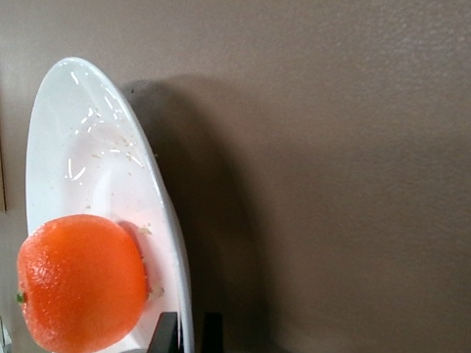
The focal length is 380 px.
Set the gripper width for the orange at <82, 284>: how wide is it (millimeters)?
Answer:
60
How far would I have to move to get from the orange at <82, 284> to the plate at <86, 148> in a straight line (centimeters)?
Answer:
9.4
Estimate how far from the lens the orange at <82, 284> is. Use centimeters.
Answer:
17.1
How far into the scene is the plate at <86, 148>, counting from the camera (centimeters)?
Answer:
23.2
